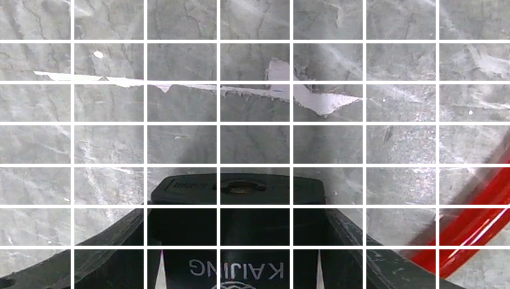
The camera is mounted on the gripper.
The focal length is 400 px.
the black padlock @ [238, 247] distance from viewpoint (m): 0.125
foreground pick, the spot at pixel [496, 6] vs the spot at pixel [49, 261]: spot at pixel [49, 261]
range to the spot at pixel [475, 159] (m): 0.140
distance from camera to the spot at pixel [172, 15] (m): 0.137
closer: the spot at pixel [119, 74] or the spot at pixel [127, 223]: spot at pixel [127, 223]
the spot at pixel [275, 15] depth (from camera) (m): 0.134
